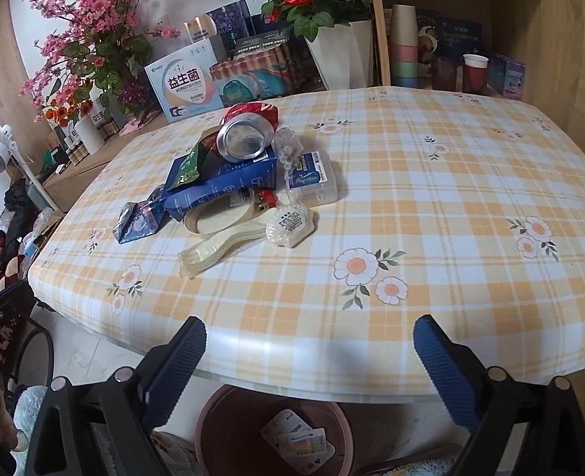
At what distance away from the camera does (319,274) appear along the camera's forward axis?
23.3 centimetres

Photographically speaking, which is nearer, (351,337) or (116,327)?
(351,337)

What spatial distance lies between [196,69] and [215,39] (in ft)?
0.357

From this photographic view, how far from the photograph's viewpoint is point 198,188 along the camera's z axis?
0.979 feet

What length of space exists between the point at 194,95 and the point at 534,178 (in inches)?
34.73

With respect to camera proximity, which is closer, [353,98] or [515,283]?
[515,283]

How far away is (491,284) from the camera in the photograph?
0.181 metres

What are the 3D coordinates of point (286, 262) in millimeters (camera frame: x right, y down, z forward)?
(-6, 23, 250)

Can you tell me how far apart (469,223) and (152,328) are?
1.121 ft

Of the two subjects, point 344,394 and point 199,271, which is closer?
point 344,394

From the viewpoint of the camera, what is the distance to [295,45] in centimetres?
60.7

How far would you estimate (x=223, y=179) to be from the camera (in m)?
0.297

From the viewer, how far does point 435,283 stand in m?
0.198

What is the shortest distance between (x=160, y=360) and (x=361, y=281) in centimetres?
17.7

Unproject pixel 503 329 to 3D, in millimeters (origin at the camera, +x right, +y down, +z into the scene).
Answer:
(166, 72, 153)

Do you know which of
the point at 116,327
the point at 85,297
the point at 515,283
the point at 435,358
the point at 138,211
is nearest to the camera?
the point at 435,358

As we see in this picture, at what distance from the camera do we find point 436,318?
178 mm

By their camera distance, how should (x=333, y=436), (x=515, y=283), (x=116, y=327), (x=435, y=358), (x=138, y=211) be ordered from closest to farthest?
(x=435, y=358), (x=515, y=283), (x=116, y=327), (x=138, y=211), (x=333, y=436)

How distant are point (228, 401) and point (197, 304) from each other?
0.924 feet

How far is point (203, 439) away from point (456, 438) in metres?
0.562

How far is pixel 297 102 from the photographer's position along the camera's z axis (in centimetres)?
53.7

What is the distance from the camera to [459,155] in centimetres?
30.4

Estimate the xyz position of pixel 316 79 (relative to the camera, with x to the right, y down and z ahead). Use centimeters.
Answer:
(6.7, -48.5, 70.9)
